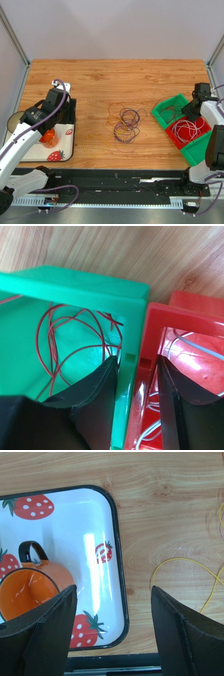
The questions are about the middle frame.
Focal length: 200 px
What's the range from the camera to the surface at <174, 334>? Reply in plain English.
The estimated depth of the surface at <174, 334> from the camera is 17.5 centimeters.
What's the range from the camera to the surface at <63, 355>? Reply in plain English.
The estimated depth of the surface at <63, 355> from the camera is 23.7 centimeters.
What's the range from the camera to the surface at <176, 245>? Reply in plain English.
The estimated depth of the surface at <176, 245> from the camera is 15.1 centimeters.
What's the range from the camera to the surface at <200, 363>? Reply in plain English.
The estimated depth of the surface at <200, 363> from the camera is 18.4 centimeters.
